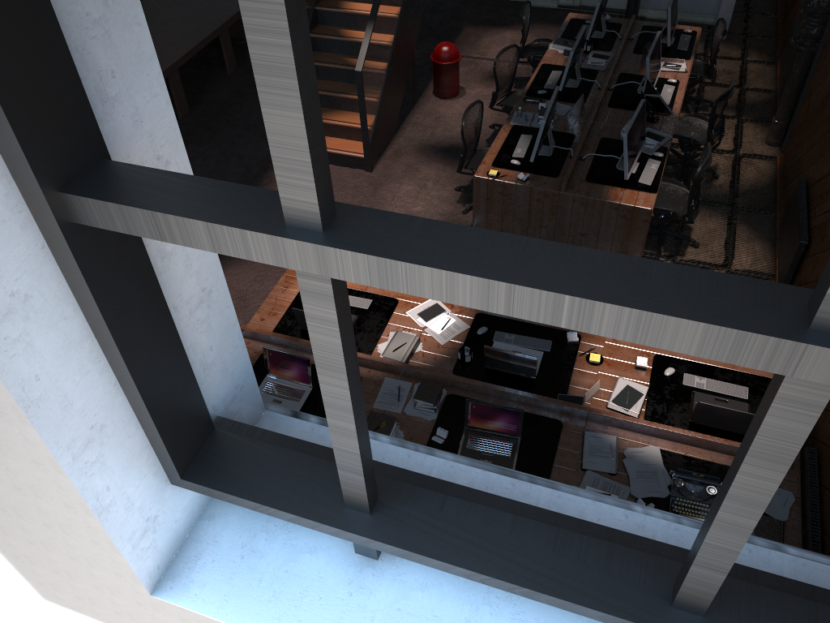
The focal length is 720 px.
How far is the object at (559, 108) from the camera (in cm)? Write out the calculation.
Edge pixels: (545, 103), (571, 108)
True size: about 30.0 cm
Size in the image = sqrt((571 - 545)^2 + (108 - 103)^2) = 26 px
Distance = focal length * true size / size in the image = 720 * 30.0 / 26 = 830.8 cm
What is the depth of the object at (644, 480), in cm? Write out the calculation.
Edge pixels: (629, 478), (669, 479)
True size: about 26.2 cm
Size in the image = sqrt((669 - 629)^2 + (479 - 478)^2) = 40 px
Distance = focal length * true size / size in the image = 720 * 26.2 / 40 = 471.6 cm
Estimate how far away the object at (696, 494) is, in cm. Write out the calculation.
Edge pixels: (670, 489), (719, 489)
True size: about 30.6 cm
Size in the image = 719 - 670 = 49 px
Distance = focal length * true size / size in the image = 720 * 30.6 / 49 = 449.6 cm
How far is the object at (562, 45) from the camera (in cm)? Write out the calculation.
Edge pixels: (552, 41), (571, 49)
True size: about 25.8 cm
Size in the image = sqrt((571 - 552)^2 + (49 - 41)^2) = 21 px
Distance = focal length * true size / size in the image = 720 * 25.8 / 21 = 884.6 cm
